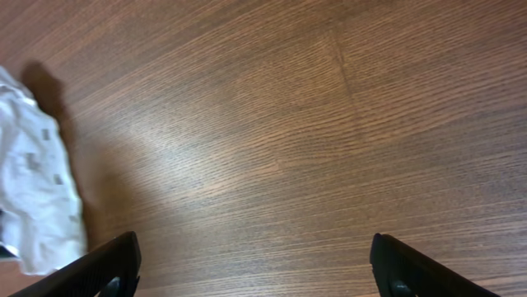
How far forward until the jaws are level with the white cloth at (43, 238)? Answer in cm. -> 17.9
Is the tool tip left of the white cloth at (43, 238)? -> No.
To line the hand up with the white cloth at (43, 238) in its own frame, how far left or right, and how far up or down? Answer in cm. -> 27.3 to the left / 16.8 down
